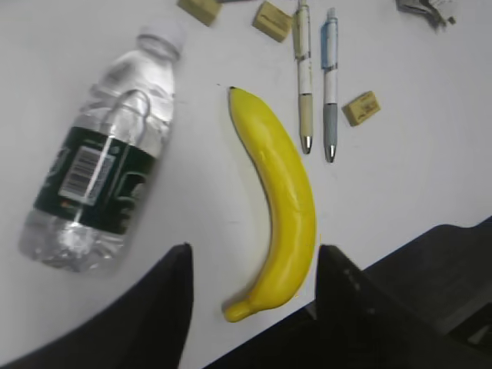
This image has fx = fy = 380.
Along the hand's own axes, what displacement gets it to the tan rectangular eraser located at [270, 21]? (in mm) 17 mm to the right; 78 mm up; 246 mm forward
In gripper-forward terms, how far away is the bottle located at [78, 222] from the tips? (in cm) approx. 9.1 cm
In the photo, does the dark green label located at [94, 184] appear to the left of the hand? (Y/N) Y
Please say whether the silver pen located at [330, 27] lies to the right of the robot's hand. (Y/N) Y
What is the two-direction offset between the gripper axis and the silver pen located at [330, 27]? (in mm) 74 mm to the right; 73 mm up
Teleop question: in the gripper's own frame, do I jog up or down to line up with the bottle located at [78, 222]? down
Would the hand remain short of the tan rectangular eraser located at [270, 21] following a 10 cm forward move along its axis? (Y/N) Y
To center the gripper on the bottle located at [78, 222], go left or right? left
